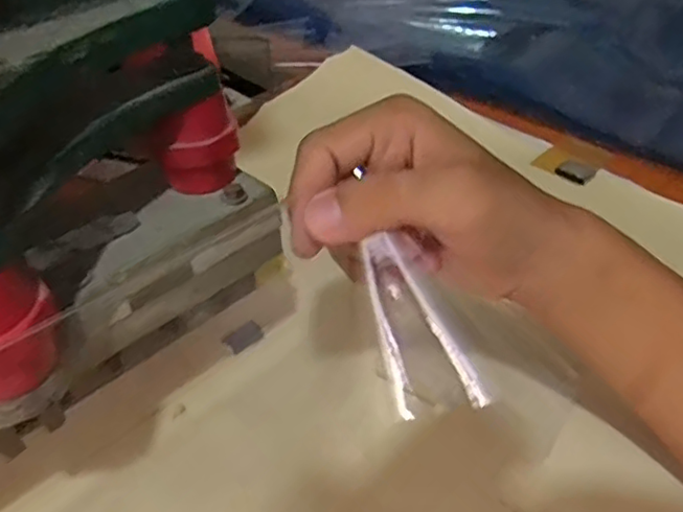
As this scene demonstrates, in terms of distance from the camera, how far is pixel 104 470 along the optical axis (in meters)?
0.334

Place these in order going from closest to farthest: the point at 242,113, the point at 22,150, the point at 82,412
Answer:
the point at 22,150 < the point at 82,412 < the point at 242,113

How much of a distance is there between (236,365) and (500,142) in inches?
12.27

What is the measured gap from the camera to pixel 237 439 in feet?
1.153

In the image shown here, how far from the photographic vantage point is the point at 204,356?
0.397m

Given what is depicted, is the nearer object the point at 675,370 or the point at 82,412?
the point at 675,370

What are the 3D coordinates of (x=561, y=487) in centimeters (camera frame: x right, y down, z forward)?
(10.9, 11.5, 32.5)

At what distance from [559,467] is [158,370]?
0.742 ft

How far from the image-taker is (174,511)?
0.318 m

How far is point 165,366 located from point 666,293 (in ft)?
0.885

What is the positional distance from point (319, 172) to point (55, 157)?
0.088 meters

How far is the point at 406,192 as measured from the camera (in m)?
0.227

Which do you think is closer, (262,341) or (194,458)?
(194,458)

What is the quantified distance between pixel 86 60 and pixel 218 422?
8.18 inches

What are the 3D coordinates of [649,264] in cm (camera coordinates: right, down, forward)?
(13.3, 0.4, 28.3)

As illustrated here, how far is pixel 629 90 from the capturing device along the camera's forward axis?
68.9 cm

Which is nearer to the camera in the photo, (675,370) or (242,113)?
(675,370)

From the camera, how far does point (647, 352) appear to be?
27.9 cm

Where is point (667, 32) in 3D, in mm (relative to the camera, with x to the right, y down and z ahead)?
(377, -258, 755)

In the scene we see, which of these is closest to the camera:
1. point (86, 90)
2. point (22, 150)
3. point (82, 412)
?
point (22, 150)

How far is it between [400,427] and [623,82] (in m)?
0.511

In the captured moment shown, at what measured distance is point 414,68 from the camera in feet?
2.124

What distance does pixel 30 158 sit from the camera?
0.207m
